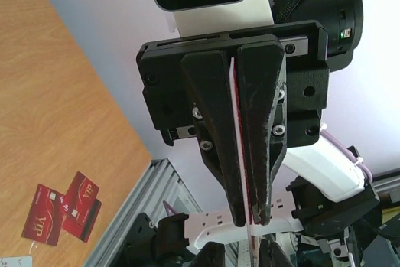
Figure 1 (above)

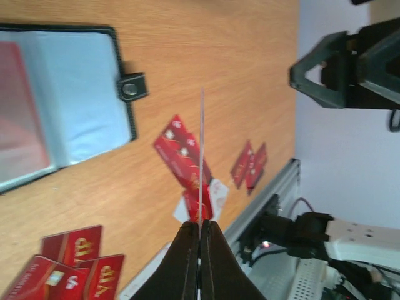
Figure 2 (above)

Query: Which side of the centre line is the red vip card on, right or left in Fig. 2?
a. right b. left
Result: b.
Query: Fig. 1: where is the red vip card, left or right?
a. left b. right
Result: a.
